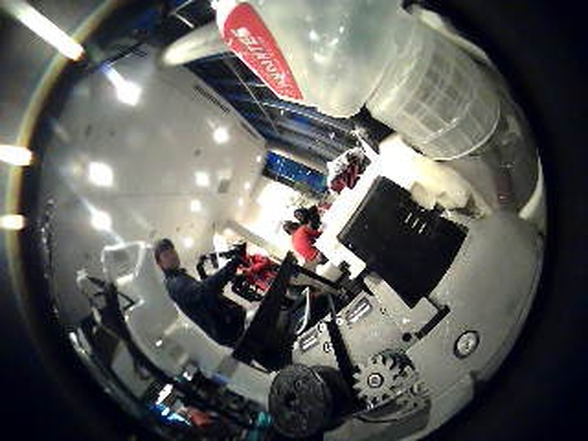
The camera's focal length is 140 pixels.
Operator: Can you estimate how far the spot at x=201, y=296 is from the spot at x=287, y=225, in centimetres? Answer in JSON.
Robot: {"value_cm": 143.6}
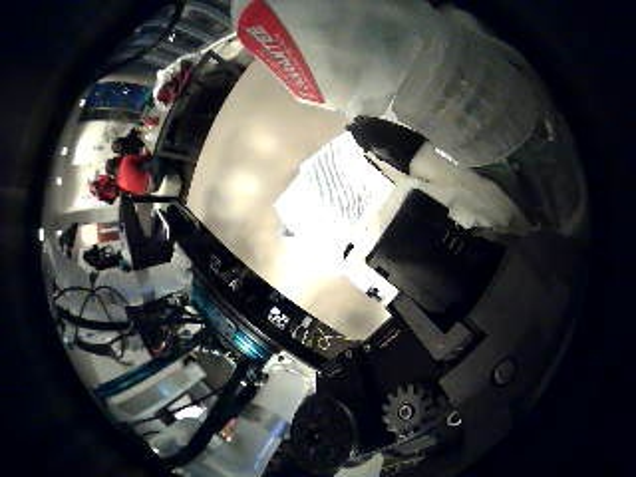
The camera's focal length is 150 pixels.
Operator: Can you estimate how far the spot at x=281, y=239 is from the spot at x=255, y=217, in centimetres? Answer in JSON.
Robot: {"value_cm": 8.3}
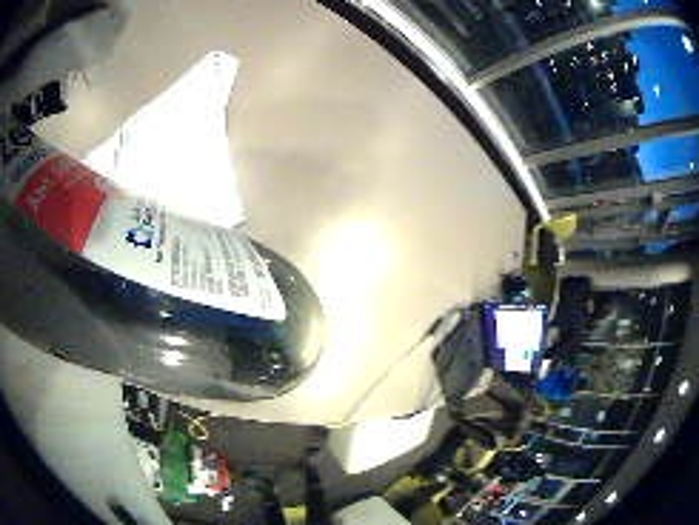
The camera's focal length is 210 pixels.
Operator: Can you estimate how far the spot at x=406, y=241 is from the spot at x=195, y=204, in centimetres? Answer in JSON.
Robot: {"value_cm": 43.2}
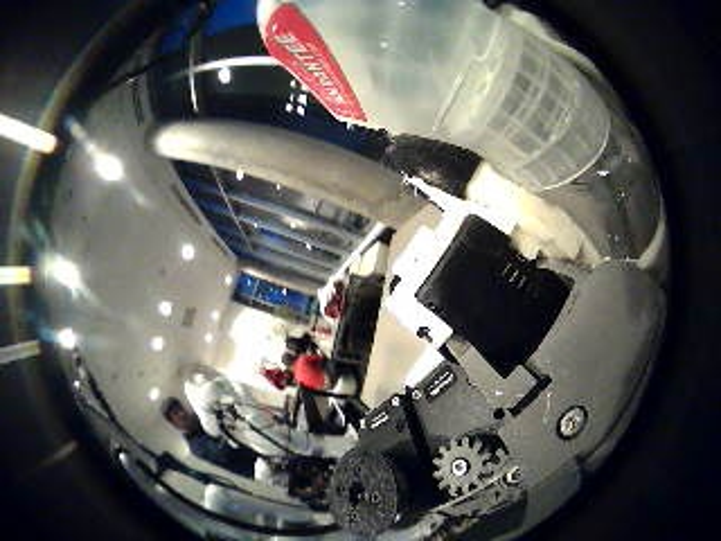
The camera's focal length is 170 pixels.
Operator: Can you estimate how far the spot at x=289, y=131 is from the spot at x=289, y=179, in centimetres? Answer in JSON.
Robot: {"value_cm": 53.1}
